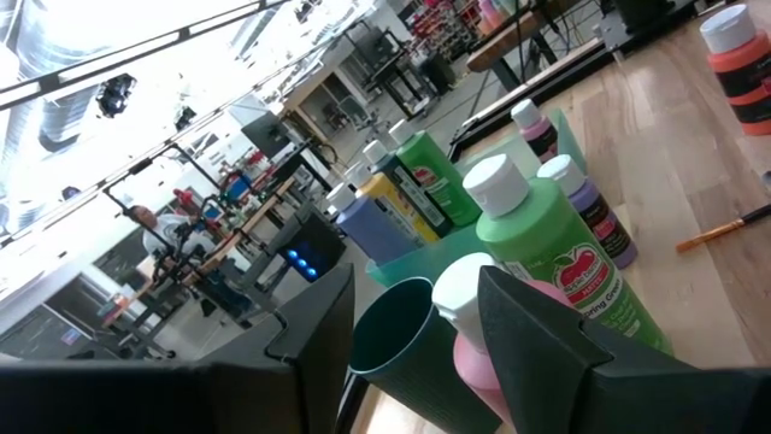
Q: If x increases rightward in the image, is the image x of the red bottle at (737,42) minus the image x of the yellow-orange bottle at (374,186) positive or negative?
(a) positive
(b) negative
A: a
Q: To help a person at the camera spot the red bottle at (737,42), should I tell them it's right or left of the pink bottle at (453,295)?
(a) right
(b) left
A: a
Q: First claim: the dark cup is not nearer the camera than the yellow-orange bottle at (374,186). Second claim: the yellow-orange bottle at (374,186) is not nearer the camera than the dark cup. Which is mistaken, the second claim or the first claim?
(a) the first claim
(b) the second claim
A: a
